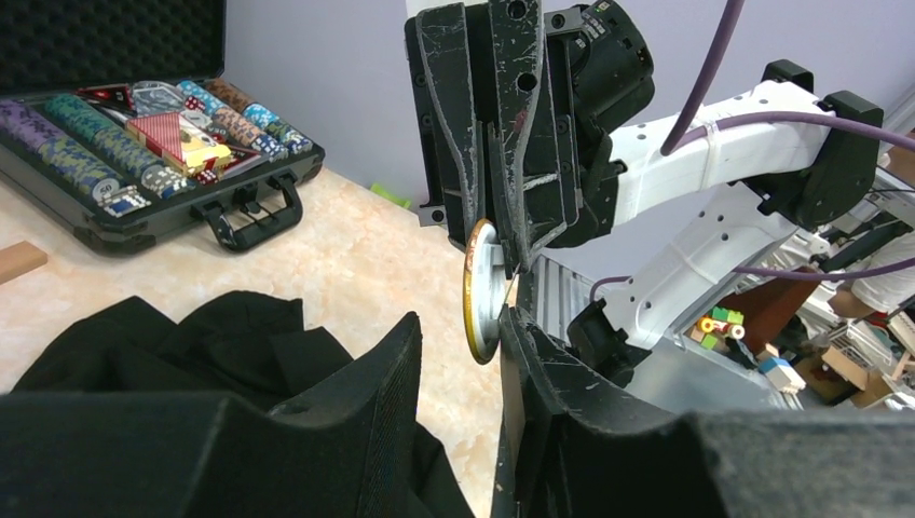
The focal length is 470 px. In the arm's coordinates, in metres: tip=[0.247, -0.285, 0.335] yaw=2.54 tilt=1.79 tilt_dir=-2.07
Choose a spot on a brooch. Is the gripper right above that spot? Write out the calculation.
Brooch: at (481, 291)
Where the gripper would land: (465, 319)
Error right in the picture ~ -0.002 m
Error up in the picture ~ -0.008 m (as if seen from straight overhead; perspective puts the point's pixel above the landing spot)
Picture right, in the arm's axes = (cos(yaw), sin(yaw)) = (cos(2.54), sin(2.54)) = (-0.824, 0.566)
Picture up, in the arm's axes = (-sin(yaw), cos(yaw)) = (-0.566, -0.824)
Move = error right * picture right + error up * picture up = -0.002 * (-0.824, 0.566) + (-0.008) * (-0.566, -0.824) = (0.006, 0.005) m
New position = tip + move = (0.247, -0.285) + (0.006, 0.005) = (0.253, -0.280) m
Distance to move = sqrt(0.006**2 + 0.005**2) = 0.008 m
Lined up (within 0.02 m)? 0.008 < 0.02, so yes
